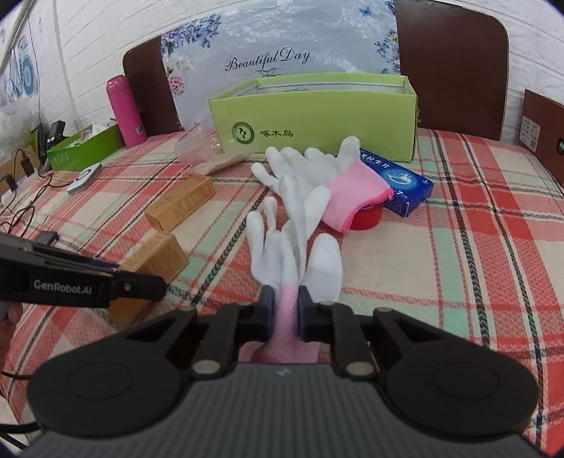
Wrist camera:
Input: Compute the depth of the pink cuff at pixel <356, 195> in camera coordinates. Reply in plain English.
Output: In camera coordinates, the pink cuff at pixel <356, 195> has a depth of 21 centimeters.
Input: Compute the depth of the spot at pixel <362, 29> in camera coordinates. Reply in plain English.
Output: In camera coordinates, the spot at pixel <362, 29> has a depth of 33 centimeters.
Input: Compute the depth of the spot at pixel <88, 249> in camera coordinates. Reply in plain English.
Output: In camera coordinates, the spot at pixel <88, 249> has a depth of 25 centimeters.
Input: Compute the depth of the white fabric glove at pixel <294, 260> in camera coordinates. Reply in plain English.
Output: In camera coordinates, the white fabric glove at pixel <294, 260> has a depth of 15 centimeters.
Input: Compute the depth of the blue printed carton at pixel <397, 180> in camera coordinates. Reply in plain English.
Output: In camera coordinates, the blue printed carton at pixel <397, 180> has a depth of 24 centimeters.
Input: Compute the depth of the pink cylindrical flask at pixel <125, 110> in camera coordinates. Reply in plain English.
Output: In camera coordinates, the pink cylindrical flask at pixel <125, 110> has a depth of 52 centimeters.
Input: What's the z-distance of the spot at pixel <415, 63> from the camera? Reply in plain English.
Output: The spot at pixel <415, 63> appears at a camera distance of 33 centimeters.
